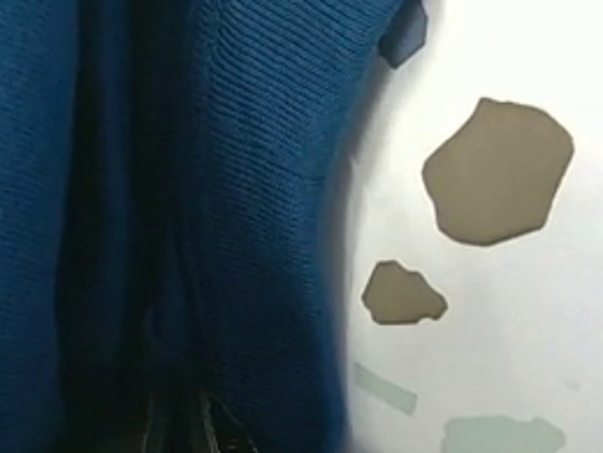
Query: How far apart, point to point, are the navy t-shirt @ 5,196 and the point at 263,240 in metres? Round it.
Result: Around 0.03 meters
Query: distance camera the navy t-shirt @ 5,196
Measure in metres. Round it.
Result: Around 0.11 meters
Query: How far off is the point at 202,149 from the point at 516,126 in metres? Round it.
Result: Around 0.04 meters
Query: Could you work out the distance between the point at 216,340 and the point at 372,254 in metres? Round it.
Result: Around 0.03 meters
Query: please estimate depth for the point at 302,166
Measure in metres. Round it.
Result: Around 0.11 meters
